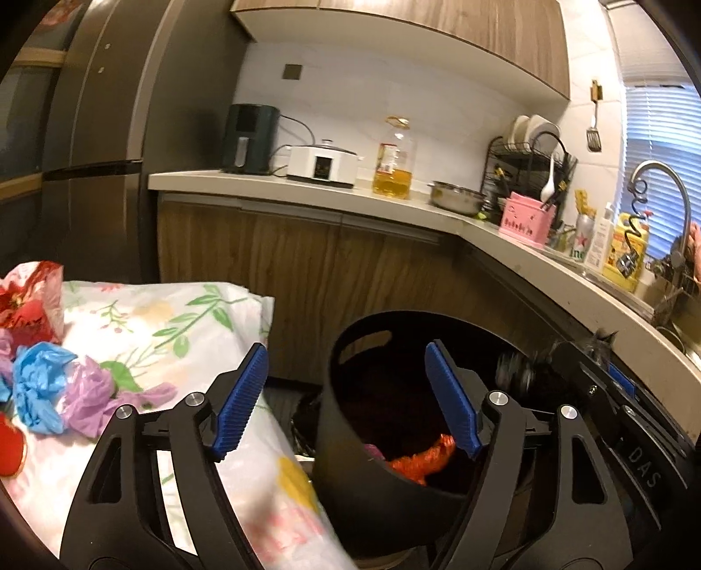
Prompt: Where in the image do you see the floral cloth, and how far from the camera (in centimeters)?
Response: (175, 325), 30.4 centimeters

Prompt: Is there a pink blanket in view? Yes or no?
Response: No.

